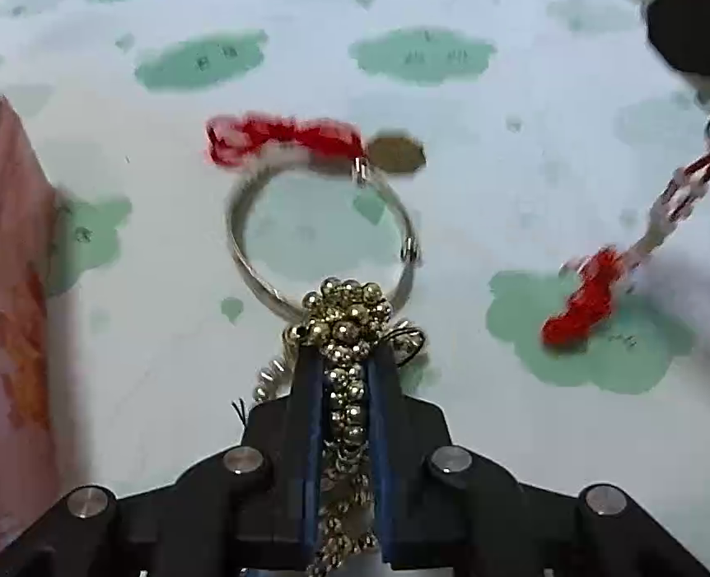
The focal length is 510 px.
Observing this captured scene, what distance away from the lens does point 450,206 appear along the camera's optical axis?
17.3 cm

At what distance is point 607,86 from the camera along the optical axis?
0.691ft

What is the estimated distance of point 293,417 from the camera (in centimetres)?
9.4

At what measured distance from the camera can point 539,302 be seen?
0.501ft

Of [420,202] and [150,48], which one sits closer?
[420,202]

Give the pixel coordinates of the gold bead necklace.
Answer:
[345,314]

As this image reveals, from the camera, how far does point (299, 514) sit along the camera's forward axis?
0.242 feet

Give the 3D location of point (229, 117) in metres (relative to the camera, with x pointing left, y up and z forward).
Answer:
(0.052, 0.070, 0.195)

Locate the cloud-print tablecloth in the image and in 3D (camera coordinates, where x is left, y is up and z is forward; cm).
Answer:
(500, 174), at (-5.5, 4.2, 18.1)

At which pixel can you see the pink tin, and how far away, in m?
(6,289), 0.116 m

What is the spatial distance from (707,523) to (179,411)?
0.508ft

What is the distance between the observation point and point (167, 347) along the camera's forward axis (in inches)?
5.59

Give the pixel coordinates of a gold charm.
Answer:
(396, 152)

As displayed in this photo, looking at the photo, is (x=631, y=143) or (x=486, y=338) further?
(x=631, y=143)

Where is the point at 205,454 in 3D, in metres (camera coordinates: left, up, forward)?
(0.039, -0.045, 0.125)

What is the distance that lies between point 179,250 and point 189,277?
12 millimetres

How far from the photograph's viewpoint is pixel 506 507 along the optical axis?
70 mm

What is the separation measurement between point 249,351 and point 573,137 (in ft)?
0.508

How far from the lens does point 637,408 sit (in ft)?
0.429

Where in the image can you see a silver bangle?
(238, 256)

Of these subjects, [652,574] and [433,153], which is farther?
[433,153]

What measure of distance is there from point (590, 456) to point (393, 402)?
67 millimetres
